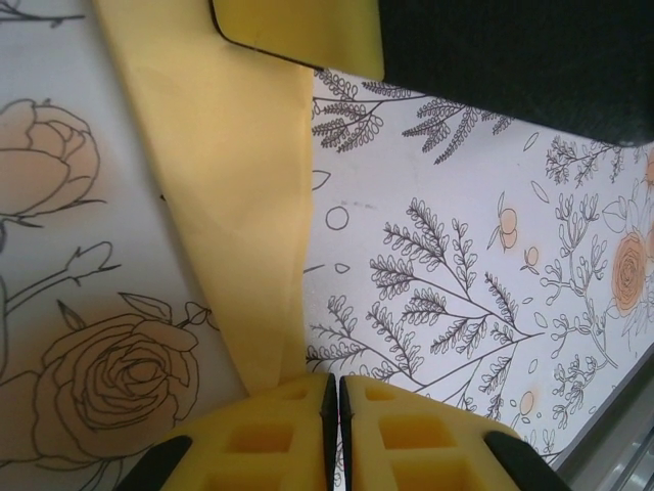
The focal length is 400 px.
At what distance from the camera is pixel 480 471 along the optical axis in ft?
0.177

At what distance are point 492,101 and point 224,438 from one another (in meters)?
0.063

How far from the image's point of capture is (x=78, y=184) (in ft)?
0.210

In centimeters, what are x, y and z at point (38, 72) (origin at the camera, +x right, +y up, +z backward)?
(-4.5, 2.7, -6.0)

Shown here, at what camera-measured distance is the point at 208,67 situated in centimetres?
7.2

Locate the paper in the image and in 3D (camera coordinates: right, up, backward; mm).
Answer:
(235,205), at (-18, 8, -77)

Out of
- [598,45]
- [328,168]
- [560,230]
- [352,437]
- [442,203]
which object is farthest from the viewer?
[560,230]

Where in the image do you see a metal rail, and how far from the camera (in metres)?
[623,430], 0.212 metres

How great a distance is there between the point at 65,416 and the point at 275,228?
0.159 feet

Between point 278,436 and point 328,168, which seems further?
point 328,168

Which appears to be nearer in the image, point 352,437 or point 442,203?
point 352,437

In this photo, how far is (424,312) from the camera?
112 millimetres

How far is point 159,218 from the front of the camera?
0.234ft

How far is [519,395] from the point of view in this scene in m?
0.144

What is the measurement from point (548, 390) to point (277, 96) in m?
0.151

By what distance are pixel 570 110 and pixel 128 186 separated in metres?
0.067

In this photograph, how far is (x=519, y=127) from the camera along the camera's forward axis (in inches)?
5.19

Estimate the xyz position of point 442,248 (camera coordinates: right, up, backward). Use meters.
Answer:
(0.032, -0.001, -0.115)

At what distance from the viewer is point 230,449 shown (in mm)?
65
